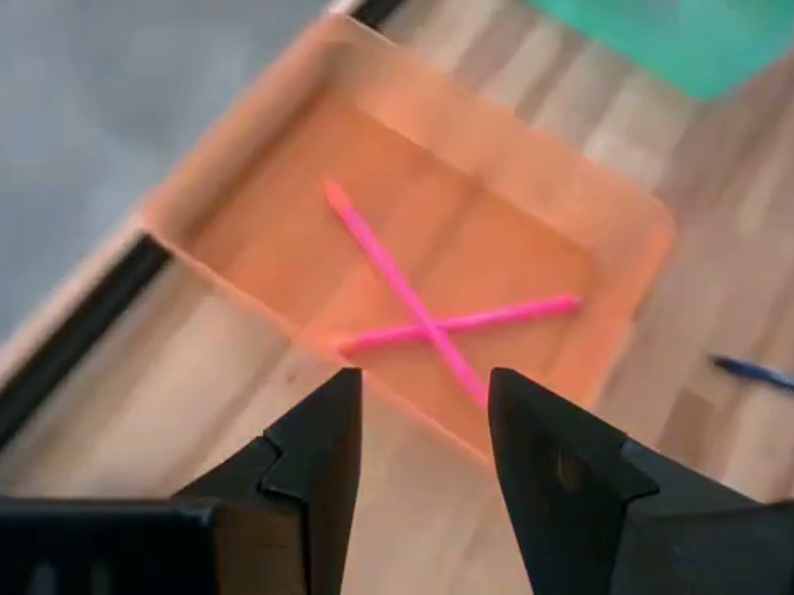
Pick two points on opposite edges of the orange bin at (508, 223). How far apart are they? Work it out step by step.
Actual span ≈ 29.0 cm
Edge pixels: (223, 118), (616, 357)
Span in pixels = √((616 - 223)² + (357 - 118)²) = 460 px
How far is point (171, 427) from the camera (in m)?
0.32
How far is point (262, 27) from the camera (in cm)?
152.6
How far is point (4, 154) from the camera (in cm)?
134.3
